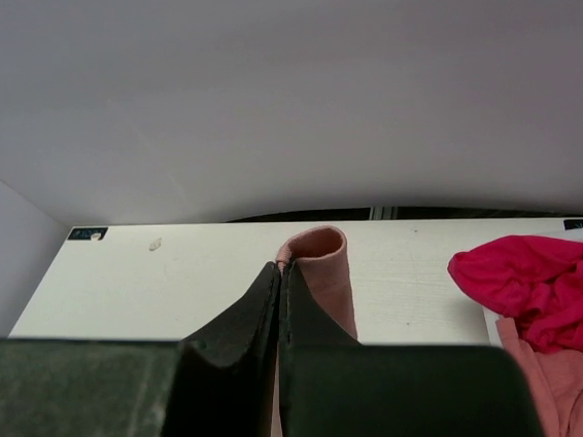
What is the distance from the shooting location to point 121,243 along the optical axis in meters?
0.863

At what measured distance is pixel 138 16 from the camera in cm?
50.2

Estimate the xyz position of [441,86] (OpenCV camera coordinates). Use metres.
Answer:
(0.182, -0.160, 0.487)

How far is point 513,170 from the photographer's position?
0.558 metres

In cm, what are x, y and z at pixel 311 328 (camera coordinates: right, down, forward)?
(0.4, 2.4, 8.6)

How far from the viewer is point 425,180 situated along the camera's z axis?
24.60 inches

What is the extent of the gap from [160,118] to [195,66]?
12.8 centimetres

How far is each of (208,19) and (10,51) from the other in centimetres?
31.5

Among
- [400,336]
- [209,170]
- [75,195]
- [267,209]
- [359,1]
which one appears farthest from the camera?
[75,195]

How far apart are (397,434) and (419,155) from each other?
59.8cm

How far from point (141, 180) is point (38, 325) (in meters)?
0.357

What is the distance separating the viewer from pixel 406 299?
0.579m

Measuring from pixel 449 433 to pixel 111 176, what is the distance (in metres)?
0.837

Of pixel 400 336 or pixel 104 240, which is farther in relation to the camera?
pixel 104 240

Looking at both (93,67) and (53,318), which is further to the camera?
(53,318)

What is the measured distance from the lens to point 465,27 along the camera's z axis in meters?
0.422

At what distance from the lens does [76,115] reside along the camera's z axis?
66.4 centimetres

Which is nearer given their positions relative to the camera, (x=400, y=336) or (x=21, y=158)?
(x=400, y=336)

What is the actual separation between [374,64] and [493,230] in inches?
12.23

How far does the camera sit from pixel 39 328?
2.589 ft

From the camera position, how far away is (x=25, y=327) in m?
0.804

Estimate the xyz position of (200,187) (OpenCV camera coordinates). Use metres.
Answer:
(-0.170, -0.057, 0.759)

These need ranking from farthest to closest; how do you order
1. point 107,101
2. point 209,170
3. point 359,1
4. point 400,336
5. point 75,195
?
point 75,195 → point 209,170 → point 107,101 → point 400,336 → point 359,1
